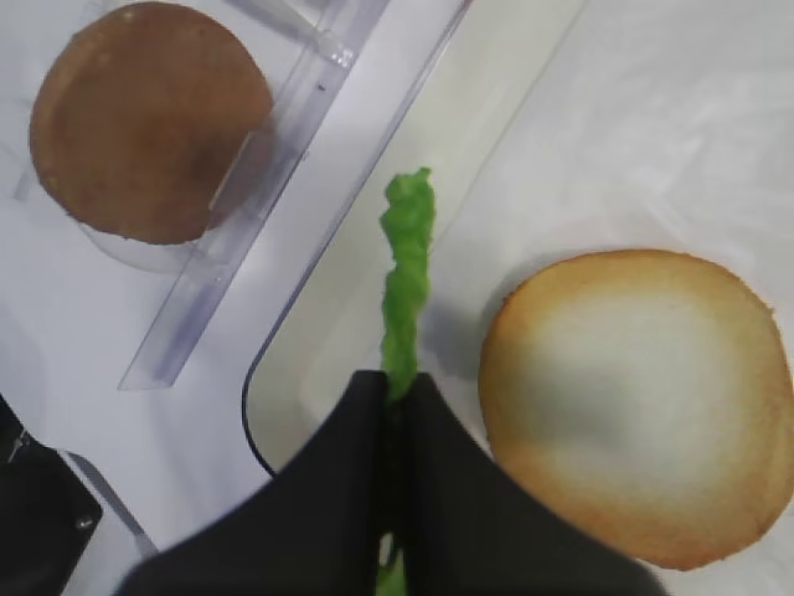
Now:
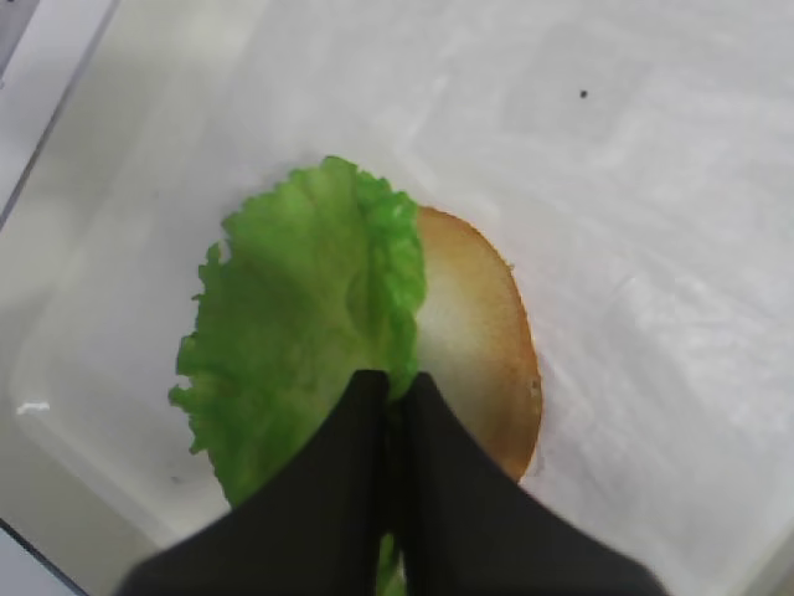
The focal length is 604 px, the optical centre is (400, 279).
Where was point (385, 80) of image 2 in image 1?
[638, 142]
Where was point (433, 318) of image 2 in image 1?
[691, 354]
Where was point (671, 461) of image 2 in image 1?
out of view
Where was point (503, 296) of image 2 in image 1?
[762, 337]
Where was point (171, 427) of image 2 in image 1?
hidden
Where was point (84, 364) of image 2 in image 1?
hidden
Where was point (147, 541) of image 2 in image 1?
hidden
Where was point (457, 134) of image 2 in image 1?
[709, 188]
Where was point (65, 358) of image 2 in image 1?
[345, 371]
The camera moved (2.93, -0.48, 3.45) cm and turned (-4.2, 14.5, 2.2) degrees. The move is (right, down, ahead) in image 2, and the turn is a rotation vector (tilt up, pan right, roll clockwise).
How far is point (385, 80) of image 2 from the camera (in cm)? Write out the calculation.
In image 1: (638, 142)
Lens distortion: small
Without the rotation = (638, 142) rotated by (4.2, -14.5, -2.2) degrees = (471, 99)
Disparity in x = 471 − 385 = 86 px
Pixels from centre = 471 − 400 = 71 px
Depth = (focal length × move right − pixels from centre × move ahead) ÷ disparity = (604 × 2.93 − 71 × 3.45) ÷ 86 = (1769.72 − 244.95) ÷ 86 = 1524.77 ÷ 86 = 17.7 cm
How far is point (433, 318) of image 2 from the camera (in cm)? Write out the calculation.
In image 1: (691, 354)
Lens distortion: small
Without the rotation = (691, 354) rotated by (4.2, -14.5, -2.2) degrees = (520, 297)
Disparity in x = 520 − 433 = 87 px
Pixels from centre = 520 − 400 = 120 px
Depth = (focal length × move right − pixels from centre × move ahead) ÷ disparity = (604 × 2.93 − 120 × 3.45) ÷ 87 = (1769.72 − 414) ÷ 87 = 1355.72 ÷ 87 = 15.6 cm
